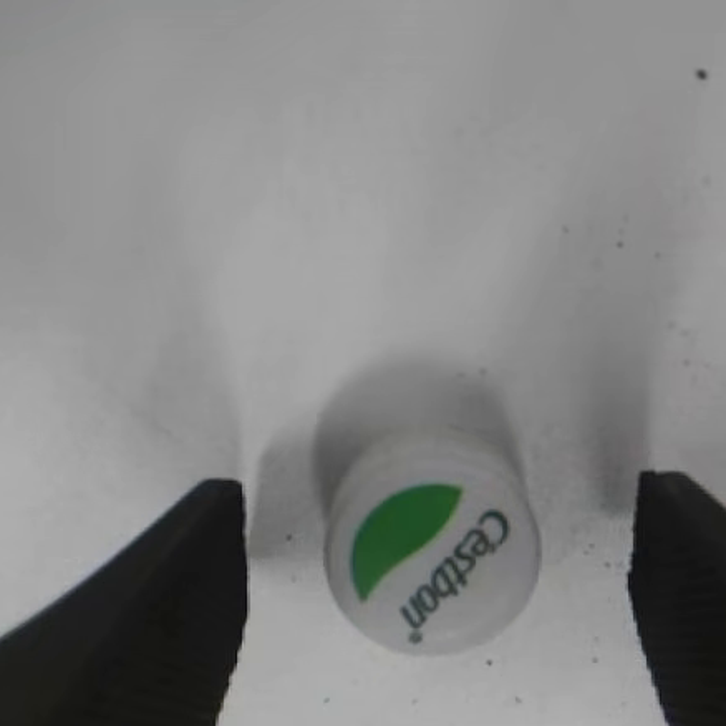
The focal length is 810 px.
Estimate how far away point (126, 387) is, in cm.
11.6
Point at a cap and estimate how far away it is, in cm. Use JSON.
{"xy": [435, 556], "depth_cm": 11.2}
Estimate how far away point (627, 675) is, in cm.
13.0
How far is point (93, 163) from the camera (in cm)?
10.8
